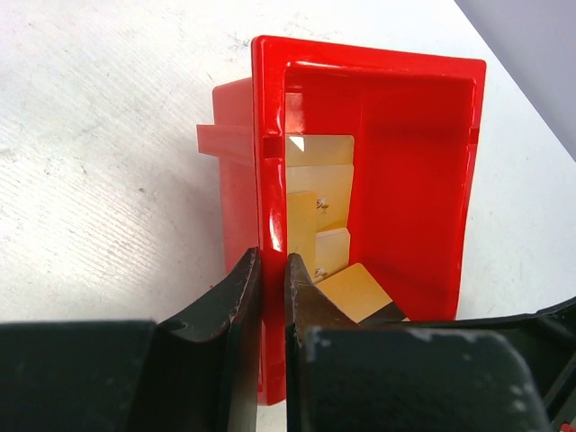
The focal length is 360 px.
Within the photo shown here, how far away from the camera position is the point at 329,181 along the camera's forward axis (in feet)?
0.742

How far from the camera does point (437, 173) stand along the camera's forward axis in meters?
0.195

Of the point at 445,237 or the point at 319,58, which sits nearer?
the point at 319,58

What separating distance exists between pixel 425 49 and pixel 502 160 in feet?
0.571

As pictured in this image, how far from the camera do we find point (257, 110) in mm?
121

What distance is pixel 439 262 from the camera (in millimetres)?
202

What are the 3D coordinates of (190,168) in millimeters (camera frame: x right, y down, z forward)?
(-66, -35, 243)

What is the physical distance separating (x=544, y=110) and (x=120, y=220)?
0.608 meters

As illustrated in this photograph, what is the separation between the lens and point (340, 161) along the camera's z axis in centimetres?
22.8

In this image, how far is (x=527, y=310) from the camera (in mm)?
426

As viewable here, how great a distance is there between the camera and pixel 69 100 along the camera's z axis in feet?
0.695

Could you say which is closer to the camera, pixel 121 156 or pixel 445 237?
pixel 445 237

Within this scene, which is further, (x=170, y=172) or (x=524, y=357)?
(x=170, y=172)

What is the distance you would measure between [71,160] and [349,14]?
0.288 m

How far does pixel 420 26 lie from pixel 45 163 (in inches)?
15.85

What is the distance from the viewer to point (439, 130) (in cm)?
18.9

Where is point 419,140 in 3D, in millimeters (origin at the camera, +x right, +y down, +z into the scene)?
(76, -45, 200)

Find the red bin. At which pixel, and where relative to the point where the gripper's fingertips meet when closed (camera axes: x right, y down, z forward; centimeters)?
(414, 180), offset (8.1, -4.0, 5.9)
